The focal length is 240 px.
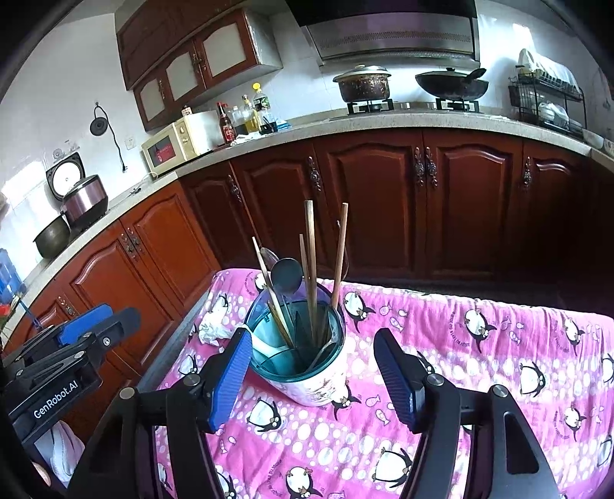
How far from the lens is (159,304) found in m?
1.039

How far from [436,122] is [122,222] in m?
1.310

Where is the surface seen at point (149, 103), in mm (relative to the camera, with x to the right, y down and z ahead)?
(-1128, -1195, 1056)

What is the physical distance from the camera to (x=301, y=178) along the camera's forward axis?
2.954 ft

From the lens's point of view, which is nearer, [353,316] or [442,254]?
[353,316]

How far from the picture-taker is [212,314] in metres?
0.432

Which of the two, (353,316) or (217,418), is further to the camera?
(353,316)

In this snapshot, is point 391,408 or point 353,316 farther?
point 353,316

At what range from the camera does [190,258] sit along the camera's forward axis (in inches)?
48.01

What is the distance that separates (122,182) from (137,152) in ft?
0.858

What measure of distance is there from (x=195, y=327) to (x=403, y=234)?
82.1 centimetres

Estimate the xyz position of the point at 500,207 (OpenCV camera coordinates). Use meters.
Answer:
(0.726, -0.250, 0.656)

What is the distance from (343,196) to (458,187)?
45.3 cm

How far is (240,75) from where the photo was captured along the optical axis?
90.8 cm

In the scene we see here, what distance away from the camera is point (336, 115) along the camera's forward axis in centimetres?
111.6

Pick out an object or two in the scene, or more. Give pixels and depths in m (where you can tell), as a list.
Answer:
- dark spoon [286, 275]: 0.276 m
- pink penguin-print cloth [499, 346]: 0.244 m
- holder [307, 369]

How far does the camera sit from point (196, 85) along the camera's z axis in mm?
935

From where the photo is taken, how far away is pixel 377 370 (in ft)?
1.017
